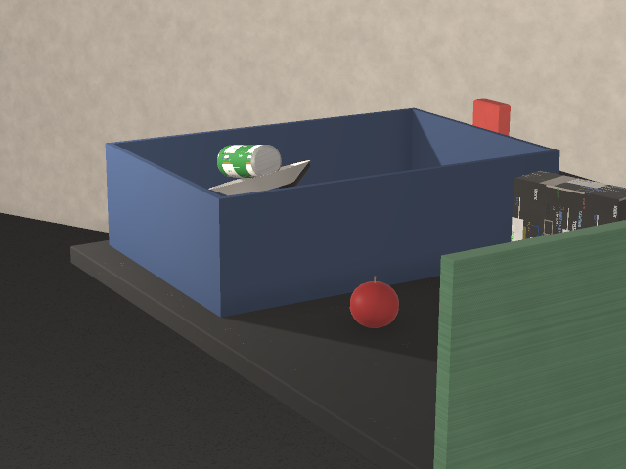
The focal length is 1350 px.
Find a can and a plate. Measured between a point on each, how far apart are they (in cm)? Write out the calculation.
Can: pixel (248, 160), depth ≈ 209.6 cm
Plate: pixel (262, 181), depth ≈ 203.9 cm
Gap in the image plane ≈ 4.1 cm
Depth gap = 209.6 − 203.9 = 5.7 cm
Total distance = √(gap in the image plane² + depth gap²) = √(4.1² + 5.7²) = 7.0 cm
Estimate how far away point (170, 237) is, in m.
1.985
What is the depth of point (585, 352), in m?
1.436
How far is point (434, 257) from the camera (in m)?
2.045
